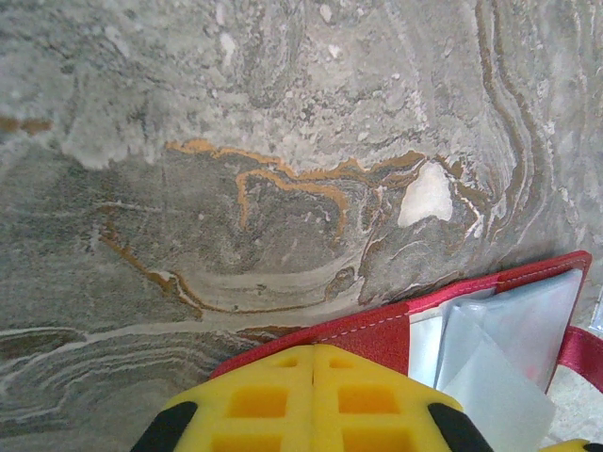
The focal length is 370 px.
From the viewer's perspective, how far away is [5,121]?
2.02 inches

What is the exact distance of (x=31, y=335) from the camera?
0.061m

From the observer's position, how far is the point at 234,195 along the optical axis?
0.072 meters

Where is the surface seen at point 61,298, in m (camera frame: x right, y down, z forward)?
(-0.041, 0.012, 0.062)

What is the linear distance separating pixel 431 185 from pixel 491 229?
0.037 metres

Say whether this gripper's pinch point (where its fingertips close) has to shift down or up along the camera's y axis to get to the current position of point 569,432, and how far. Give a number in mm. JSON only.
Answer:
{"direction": "down", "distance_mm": 103}

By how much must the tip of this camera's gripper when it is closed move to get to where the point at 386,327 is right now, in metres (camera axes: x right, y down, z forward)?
(0.021, -0.007, 0.010)

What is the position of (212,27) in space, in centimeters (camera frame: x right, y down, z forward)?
(-1.6, -3.3, 6.1)

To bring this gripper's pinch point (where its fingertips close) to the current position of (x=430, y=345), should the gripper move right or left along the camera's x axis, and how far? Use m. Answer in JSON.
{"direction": "right", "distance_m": 0.037}

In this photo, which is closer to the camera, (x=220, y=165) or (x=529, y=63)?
(x=220, y=165)

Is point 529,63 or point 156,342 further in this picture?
point 529,63

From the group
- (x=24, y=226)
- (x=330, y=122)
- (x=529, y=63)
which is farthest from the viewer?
(x=529, y=63)

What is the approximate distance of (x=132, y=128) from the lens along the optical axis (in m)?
0.060

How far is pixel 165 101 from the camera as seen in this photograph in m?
0.061

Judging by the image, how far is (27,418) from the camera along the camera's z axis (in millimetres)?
65

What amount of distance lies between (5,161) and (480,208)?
11.6 cm

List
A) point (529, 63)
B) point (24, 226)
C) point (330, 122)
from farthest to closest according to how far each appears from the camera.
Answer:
point (529, 63), point (330, 122), point (24, 226)

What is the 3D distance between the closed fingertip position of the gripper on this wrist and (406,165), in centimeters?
5.6

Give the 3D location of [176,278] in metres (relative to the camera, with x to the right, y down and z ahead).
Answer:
(-0.025, 0.010, 0.071)

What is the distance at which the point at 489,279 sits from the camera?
4.87 inches

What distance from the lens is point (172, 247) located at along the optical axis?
6.9cm

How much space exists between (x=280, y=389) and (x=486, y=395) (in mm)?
89

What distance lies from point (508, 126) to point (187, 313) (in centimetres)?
10.3

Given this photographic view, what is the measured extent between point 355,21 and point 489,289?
0.097m

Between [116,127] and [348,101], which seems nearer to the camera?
[116,127]

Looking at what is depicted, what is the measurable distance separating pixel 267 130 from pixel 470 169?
6.6 cm

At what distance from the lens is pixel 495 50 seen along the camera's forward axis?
9.7 cm
